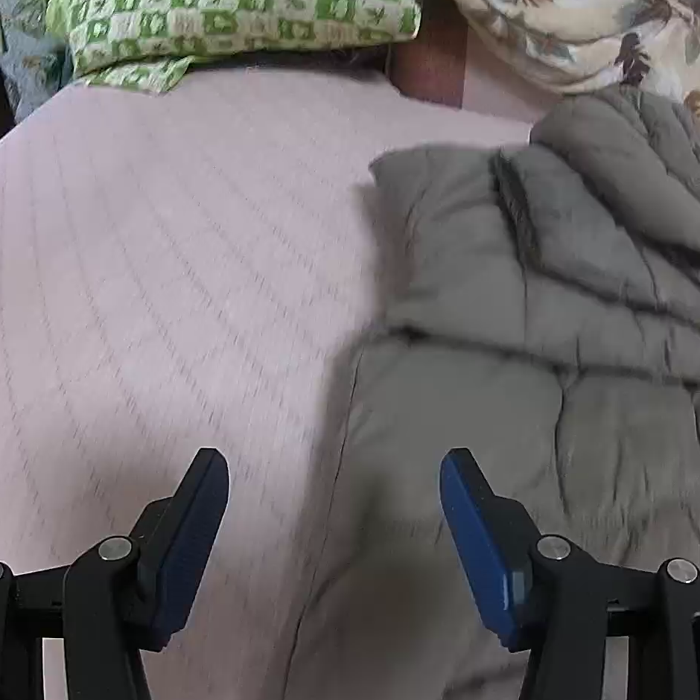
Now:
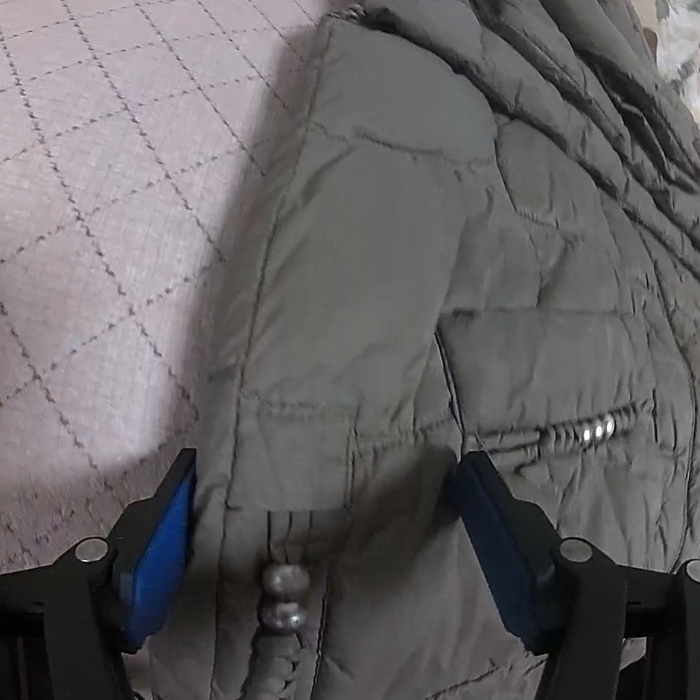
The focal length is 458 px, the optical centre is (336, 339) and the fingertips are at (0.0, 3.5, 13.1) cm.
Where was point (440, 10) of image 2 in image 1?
[467, 295]
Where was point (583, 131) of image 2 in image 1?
[665, 344]
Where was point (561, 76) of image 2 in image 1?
[625, 294]
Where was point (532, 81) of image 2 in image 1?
[590, 327]
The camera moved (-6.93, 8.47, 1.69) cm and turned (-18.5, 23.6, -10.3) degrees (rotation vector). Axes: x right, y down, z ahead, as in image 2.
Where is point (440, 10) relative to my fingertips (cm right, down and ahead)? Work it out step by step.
Match in image 1: (467, 295)
Lens distortion: too large to triangulate
Depth by eye ≈ 18.6 cm
Right of the camera ≈ 5.3 cm
Down from the camera ≈ -16.9 cm
From the fingertips = (right, down, depth) - fingertips = (5.3, -16.9, 18.6) - (0.0, 3.5, 13.1) = (5.3, -20.4, 5.5) cm
If I closed now, would that point be between the fingertips? no
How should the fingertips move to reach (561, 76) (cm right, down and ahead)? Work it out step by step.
Match in image 1: (625, 294)
Lens distortion: too large to triangulate
Depth by eye ≈ 22.5 cm
Right of the camera ≈ 14.0 cm
Down from the camera ≈ -16.4 cm
From the fingertips = (right, down, depth) - fingertips = (14.0, -16.4, 22.5) - (0.0, 3.5, 13.1) = (14.0, -19.9, 9.4) cm
If I closed now, would that point be between the fingertips? no
